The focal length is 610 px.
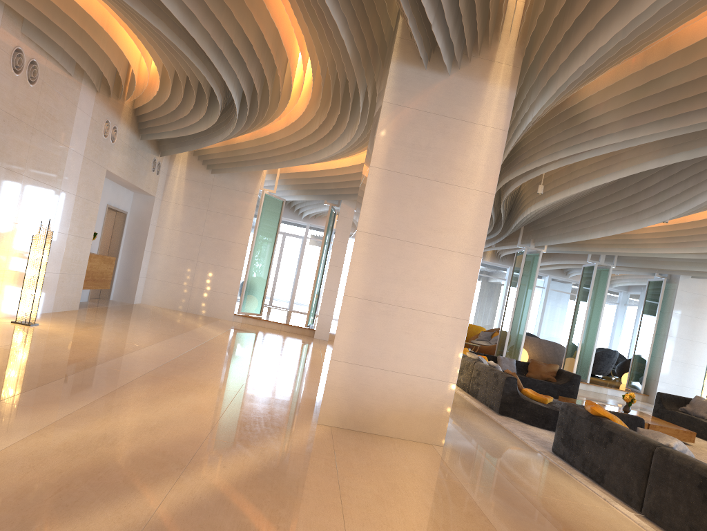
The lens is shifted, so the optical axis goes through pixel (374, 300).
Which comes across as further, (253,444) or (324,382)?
(324,382)

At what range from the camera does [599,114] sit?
22.1 ft

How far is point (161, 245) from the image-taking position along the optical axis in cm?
1521

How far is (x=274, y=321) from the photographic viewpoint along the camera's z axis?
15.5 m

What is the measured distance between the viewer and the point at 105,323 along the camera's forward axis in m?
10.0

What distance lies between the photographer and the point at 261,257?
15.9 meters

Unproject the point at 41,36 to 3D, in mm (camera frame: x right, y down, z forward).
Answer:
(-4268, -3380, 7833)

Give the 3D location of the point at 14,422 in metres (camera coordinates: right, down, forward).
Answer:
(-2.38, 0.80, 4.03)

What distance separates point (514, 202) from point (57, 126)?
30.1 feet

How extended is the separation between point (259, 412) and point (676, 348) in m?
14.0

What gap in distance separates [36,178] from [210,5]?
434cm

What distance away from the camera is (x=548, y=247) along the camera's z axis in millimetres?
16672

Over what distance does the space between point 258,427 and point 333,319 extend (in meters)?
1.86

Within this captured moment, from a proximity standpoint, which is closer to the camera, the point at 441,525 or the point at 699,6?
the point at 441,525

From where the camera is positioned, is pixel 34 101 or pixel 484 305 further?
pixel 484 305

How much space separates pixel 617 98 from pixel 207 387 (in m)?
5.31

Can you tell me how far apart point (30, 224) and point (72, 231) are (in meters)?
1.51

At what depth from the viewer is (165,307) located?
1524 centimetres

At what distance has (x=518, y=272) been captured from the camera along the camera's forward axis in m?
16.5

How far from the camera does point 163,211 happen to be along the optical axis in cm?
1519

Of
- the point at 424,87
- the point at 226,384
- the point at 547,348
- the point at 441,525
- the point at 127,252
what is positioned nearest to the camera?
the point at 441,525

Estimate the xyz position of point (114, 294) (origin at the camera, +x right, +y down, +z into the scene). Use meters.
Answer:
(-6.19, -0.14, 14.55)

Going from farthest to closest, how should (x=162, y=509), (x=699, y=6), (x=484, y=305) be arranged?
(x=484, y=305)
(x=699, y=6)
(x=162, y=509)
